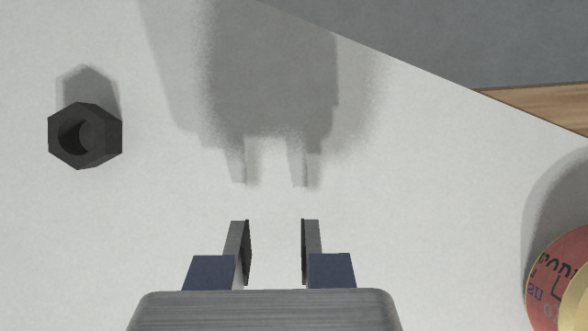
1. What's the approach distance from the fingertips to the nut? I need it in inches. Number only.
1.8
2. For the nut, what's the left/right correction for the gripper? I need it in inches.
left: 4.6
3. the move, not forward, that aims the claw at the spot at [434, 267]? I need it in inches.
right: 3.6 / down: 1.3
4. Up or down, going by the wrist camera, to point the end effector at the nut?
up
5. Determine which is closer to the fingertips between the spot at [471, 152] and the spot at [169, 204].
spot at [169, 204]
